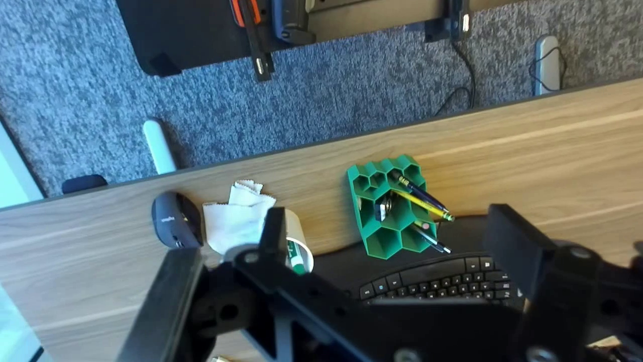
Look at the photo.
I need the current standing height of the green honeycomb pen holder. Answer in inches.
3.4 inches
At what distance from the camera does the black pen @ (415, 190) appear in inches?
20.5 inches
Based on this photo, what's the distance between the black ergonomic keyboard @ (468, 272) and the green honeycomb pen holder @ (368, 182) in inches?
9.9 inches
